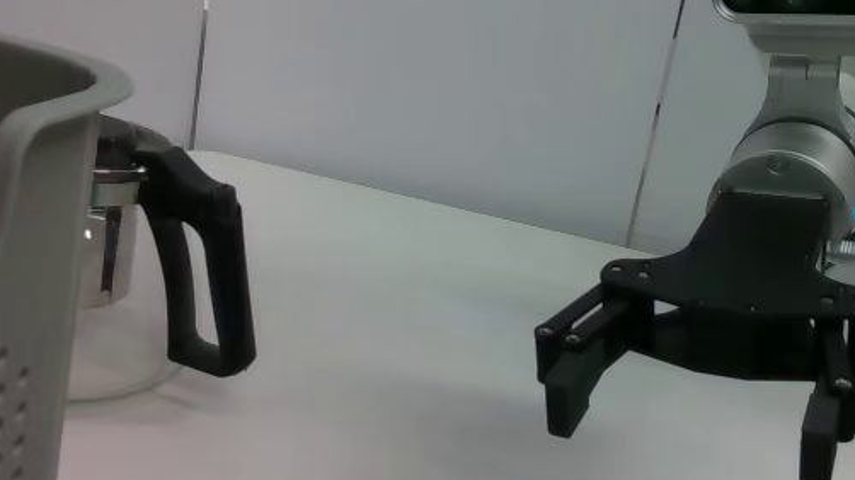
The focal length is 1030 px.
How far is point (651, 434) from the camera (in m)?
0.56
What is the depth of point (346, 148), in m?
0.89
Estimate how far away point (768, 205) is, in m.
0.42
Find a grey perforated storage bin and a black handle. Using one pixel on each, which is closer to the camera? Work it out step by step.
Grey perforated storage bin: at (24, 320), depth ≈ 27.0 cm
Black handle: at (179, 193), depth ≈ 46.8 cm
Compare the depths: 27.0 < 46.8
Closer to the camera: grey perforated storage bin
